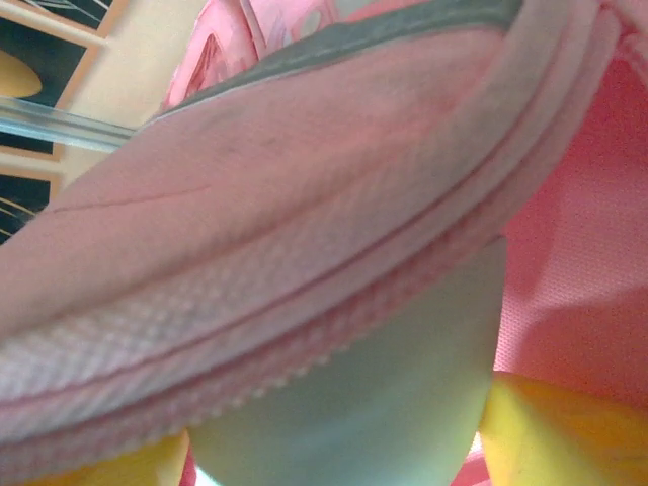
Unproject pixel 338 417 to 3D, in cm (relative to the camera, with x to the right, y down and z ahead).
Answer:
(0.3, 3.1, 7.2)

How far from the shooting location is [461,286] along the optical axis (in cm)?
7.1

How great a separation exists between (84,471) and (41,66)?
62.1cm

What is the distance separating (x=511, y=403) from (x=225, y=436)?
0.175 ft

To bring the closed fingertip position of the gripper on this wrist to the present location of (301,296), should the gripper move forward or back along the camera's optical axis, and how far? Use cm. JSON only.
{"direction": "back", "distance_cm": 3.6}

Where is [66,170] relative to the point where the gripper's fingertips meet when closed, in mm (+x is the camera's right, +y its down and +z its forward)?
(-431, -162, 568)

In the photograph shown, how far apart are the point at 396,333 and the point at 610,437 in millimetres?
37

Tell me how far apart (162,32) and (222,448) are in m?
0.481

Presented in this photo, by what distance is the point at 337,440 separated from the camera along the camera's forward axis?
2.93 inches

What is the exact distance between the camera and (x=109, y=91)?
56.7cm

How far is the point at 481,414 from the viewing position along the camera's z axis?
0.287ft

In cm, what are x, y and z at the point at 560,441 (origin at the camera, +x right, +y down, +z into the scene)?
(3.6, 3.0, 6.1)

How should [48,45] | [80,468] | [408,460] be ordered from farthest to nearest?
[48,45], [408,460], [80,468]

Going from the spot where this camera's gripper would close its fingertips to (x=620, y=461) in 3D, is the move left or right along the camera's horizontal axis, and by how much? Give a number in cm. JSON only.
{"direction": "right", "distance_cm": 4.0}

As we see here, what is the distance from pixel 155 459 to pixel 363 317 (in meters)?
0.051

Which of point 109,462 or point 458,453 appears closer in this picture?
point 109,462

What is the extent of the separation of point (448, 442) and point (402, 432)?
0.014m

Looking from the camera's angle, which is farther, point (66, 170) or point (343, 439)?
point (66, 170)

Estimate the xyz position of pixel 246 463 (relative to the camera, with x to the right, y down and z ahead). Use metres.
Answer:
(-0.014, 0.040, 0.074)

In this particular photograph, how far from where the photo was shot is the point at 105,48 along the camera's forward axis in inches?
18.49

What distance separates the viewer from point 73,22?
0.428m

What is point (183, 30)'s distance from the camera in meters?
0.430

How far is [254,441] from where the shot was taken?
72 millimetres

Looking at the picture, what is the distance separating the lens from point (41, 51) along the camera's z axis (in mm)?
479

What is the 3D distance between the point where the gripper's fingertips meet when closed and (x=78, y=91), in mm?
650

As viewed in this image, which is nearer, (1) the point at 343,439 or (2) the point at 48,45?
(1) the point at 343,439

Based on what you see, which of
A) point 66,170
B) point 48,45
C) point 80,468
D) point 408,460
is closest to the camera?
point 80,468
